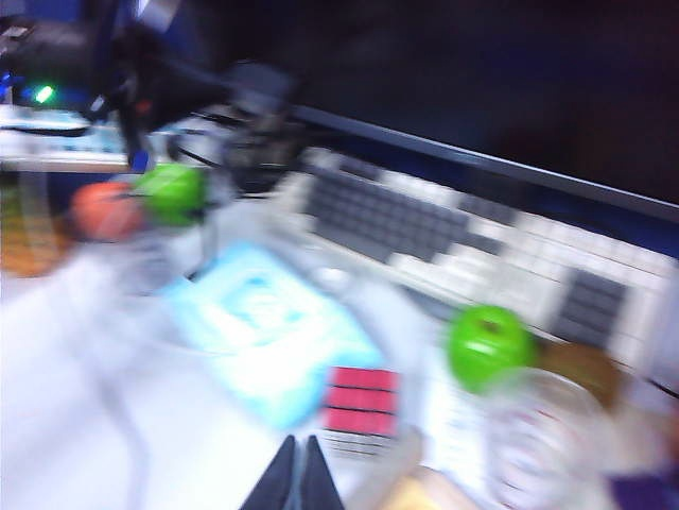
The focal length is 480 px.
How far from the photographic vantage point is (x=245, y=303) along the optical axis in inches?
19.76

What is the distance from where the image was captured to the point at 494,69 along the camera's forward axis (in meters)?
0.345

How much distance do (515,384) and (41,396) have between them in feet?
1.523

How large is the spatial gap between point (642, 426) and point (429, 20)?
1.226 ft

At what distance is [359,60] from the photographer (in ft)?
1.328

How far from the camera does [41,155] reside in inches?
22.21

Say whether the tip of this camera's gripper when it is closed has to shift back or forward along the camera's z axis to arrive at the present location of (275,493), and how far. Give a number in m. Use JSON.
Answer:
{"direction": "back", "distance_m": 0.019}

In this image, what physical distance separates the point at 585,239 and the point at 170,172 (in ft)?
1.636

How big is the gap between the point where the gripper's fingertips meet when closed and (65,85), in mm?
300

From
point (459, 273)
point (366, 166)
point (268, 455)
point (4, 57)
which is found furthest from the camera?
point (366, 166)

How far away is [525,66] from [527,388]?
23.3cm

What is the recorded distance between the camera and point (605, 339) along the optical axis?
1.421 feet

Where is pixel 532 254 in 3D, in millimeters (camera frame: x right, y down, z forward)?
(193, 1, 501)

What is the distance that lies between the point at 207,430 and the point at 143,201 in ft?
0.980

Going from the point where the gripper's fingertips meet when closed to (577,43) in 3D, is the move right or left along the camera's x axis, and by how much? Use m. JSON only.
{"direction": "right", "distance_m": 0.154}

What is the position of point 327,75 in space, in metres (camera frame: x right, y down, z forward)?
(-0.017, -0.161, 0.438)

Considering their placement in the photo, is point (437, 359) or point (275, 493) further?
point (437, 359)

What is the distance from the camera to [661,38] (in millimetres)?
276

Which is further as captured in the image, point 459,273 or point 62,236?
point 62,236

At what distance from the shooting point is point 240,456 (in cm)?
43.7

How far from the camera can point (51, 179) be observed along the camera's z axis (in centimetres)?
61.7

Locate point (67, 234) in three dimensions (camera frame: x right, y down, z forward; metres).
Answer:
(-0.363, -0.025, 0.633)

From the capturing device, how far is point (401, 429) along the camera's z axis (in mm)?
436

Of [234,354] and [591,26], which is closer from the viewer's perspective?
[591,26]

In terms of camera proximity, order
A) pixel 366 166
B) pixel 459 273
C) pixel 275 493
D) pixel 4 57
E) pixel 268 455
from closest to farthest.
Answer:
pixel 275 493 → pixel 4 57 → pixel 268 455 → pixel 459 273 → pixel 366 166

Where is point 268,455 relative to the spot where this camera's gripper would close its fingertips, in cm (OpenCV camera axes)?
(-6.0, 14.4, 33.9)

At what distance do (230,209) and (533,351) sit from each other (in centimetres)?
43.0
